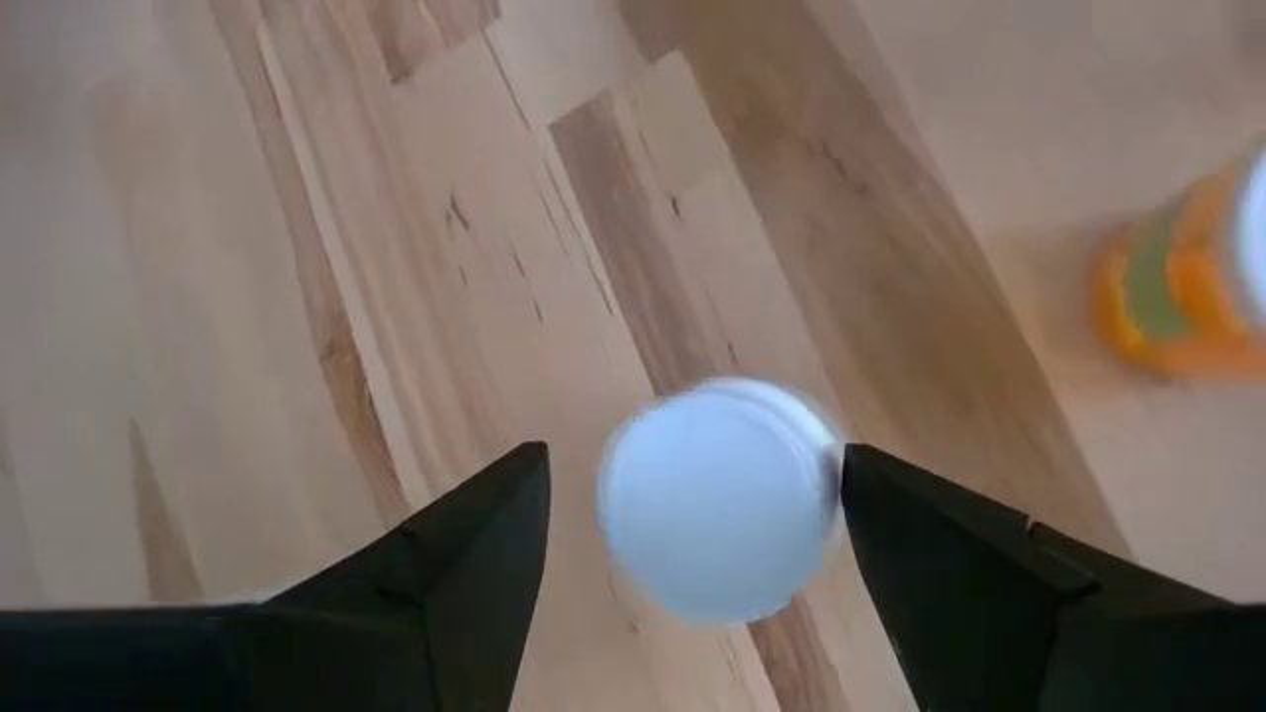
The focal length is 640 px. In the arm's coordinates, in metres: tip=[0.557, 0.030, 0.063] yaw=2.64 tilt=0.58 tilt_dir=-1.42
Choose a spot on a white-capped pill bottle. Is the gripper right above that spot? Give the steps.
White-capped pill bottle: pixel (719, 497)
Spot straight below the gripper: (703, 468)
Error right in the image ≈ 0.007 m
Error up in the image ≈ -0.003 m
Image right, in the arm's axes = (cos(yaw), sin(yaw)) = (cos(2.64), sin(2.64)) = (-0.877, 0.481)
Image up, in the arm's axes = (-sin(yaw), cos(yaw)) = (-0.481, -0.877)
Move = error right × image right + error up × image up = 0.007 × (-0.877, 0.481) + (-0.003) × (-0.481, -0.877) = (-0.005, 0.006) m
Goal = tip + move = (0.557, 0.030) + (-0.005, 0.006) = (0.552, 0.036) m
Length of the move = √((-0.005)² + 0.006²) = 0.008 m
Lined up (within 0.02 m)? 0.008 < 0.02, so yes
